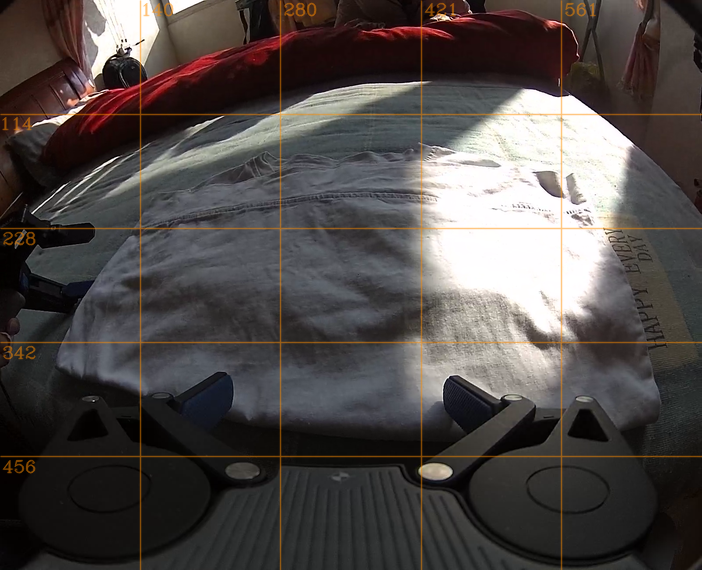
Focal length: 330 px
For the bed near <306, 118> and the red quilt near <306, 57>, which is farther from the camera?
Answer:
The red quilt is further away.
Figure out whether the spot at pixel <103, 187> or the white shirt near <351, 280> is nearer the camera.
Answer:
It looks like the white shirt near <351, 280> is nearer.
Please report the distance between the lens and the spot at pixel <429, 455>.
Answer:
About 14 cm.
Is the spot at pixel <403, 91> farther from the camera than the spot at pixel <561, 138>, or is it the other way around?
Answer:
The spot at pixel <403, 91>, by depth.
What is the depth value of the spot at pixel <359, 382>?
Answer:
Approximately 17 cm.
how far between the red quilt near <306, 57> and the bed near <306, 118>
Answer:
roughly 29 cm
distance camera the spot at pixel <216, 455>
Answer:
Close to 6 cm.
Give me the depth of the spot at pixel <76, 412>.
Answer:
Depth: 6 cm.
